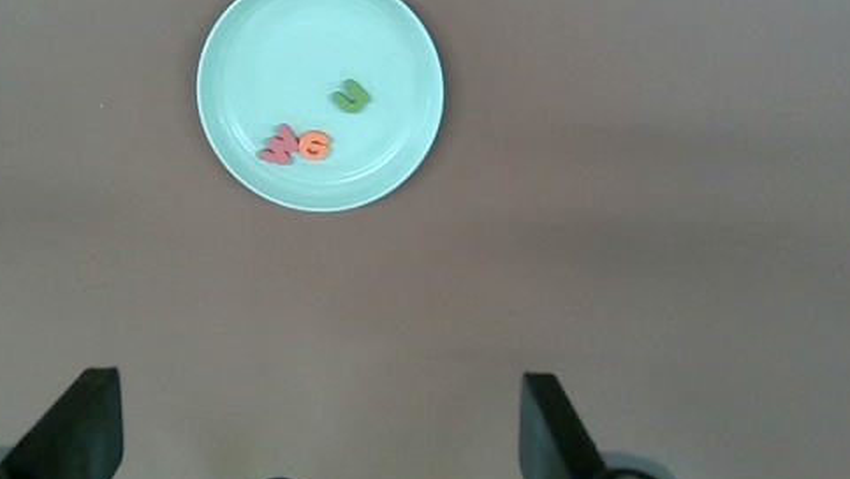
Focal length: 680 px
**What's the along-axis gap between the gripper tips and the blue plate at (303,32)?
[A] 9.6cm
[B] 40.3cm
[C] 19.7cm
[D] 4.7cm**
B

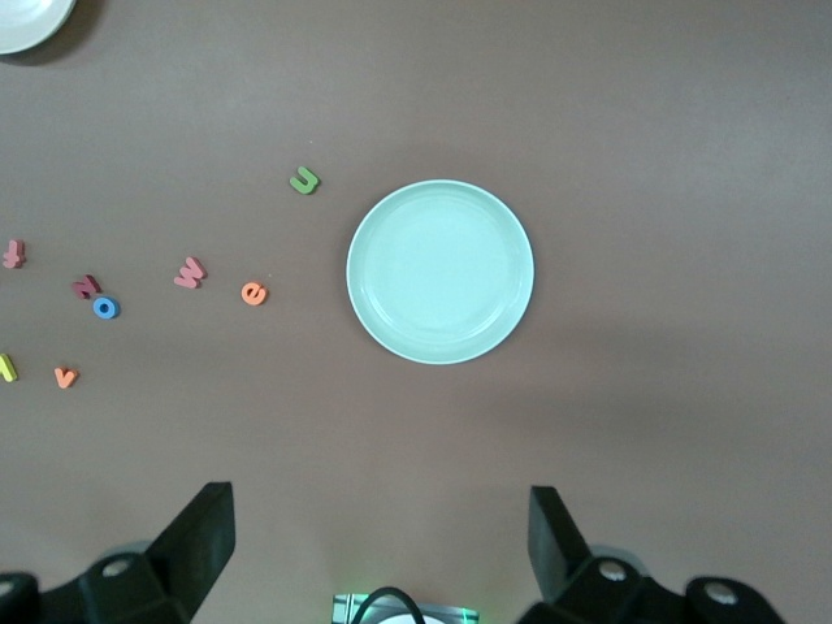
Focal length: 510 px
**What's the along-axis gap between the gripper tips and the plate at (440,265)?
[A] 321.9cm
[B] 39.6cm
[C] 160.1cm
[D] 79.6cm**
B

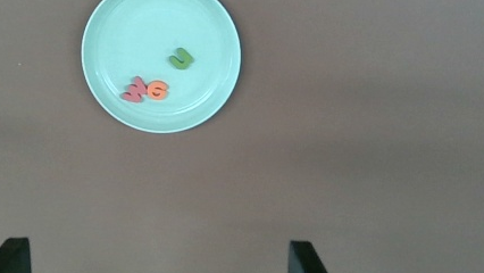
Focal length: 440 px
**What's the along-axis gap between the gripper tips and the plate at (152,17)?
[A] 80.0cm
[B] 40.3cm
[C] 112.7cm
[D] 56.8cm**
B

